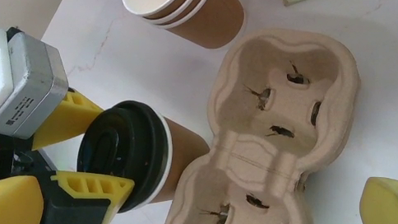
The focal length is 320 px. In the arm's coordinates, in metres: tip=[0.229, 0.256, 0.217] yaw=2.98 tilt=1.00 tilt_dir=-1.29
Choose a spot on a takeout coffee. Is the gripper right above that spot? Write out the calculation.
Takeout coffee: pixel (141, 157)
Going straight down, the gripper lands at: (345, 207)
Gap right in the image ~ -0.114 m
Gap up in the image ~ 0.032 m
Image right, in the arm's axes = (cos(yaw), sin(yaw)) = (cos(2.98), sin(2.98)) = (-0.987, 0.161)
Image up, in the arm's axes = (-sin(yaw), cos(yaw)) = (-0.161, -0.987)
Move = gap right * image right + gap up * image up = -0.114 * (-0.987, 0.161) + 0.032 * (-0.161, -0.987) = (0.107, -0.050) m
Target = tip + move = (0.229, 0.256) + (0.107, -0.050) = (0.336, 0.206) m
Distance to move = sqrt(0.107**2 + (-0.050)**2) = 0.118 m
Lined up (within 0.02 m)? 0.118 >= 0.02, so no
